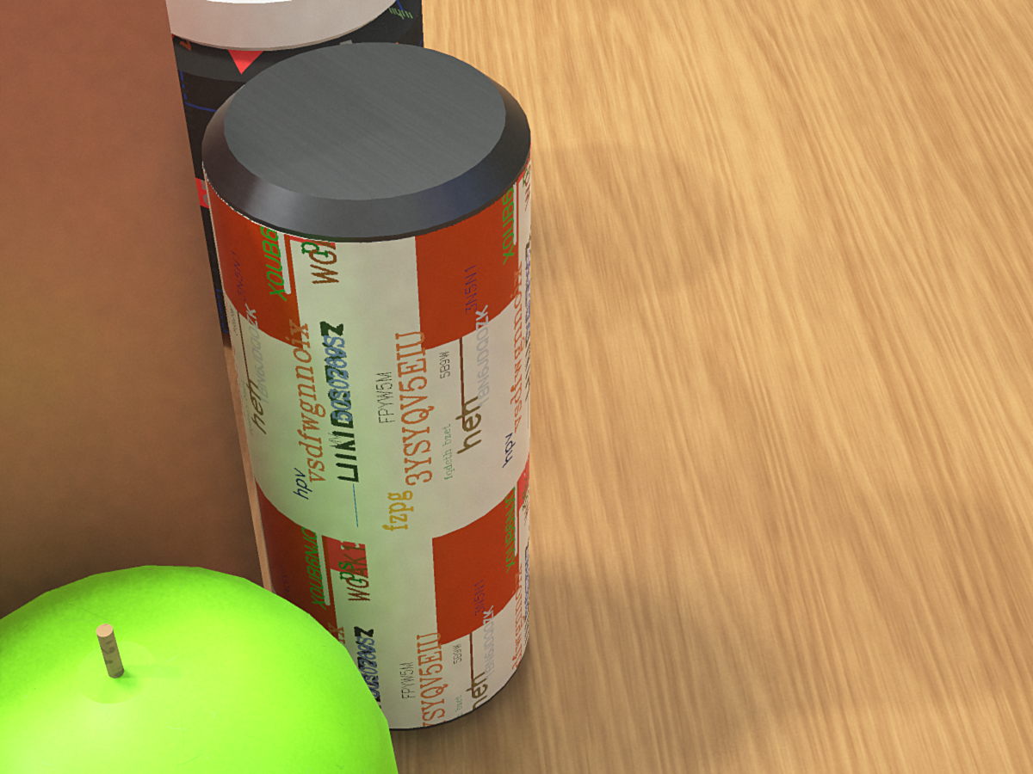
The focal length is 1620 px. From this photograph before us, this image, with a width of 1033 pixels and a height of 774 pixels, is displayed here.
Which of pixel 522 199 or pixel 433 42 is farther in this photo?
pixel 433 42

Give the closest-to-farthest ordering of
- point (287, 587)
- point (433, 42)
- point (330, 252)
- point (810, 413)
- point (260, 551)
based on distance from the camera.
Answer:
point (330, 252) → point (287, 587) → point (260, 551) → point (810, 413) → point (433, 42)

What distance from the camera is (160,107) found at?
248 millimetres

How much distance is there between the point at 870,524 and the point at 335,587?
0.14m

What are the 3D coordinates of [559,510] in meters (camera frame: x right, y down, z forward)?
(0.010, 0.029, 0.378)

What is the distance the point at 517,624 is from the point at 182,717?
99 mm

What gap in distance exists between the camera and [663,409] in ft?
1.32

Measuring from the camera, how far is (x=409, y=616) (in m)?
0.30

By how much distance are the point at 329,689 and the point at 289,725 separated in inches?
0.50

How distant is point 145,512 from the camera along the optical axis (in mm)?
297

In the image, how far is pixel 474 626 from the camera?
314 millimetres

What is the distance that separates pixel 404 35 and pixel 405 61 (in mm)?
107

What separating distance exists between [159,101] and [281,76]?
1.05 inches

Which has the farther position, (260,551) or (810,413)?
(810,413)

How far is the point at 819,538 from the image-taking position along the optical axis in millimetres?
372

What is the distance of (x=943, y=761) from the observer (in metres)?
0.33

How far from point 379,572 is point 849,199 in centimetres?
22.8

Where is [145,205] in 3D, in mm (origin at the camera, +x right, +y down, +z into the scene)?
(-59, -29, 257)

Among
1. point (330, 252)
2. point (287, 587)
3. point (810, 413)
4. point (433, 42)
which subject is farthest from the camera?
point (433, 42)

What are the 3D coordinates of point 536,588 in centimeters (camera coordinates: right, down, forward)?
(0.4, 4.5, 36.1)

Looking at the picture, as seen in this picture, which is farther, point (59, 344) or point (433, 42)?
point (433, 42)

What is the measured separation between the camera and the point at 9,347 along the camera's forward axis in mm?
258

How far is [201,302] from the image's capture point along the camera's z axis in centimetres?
27.6
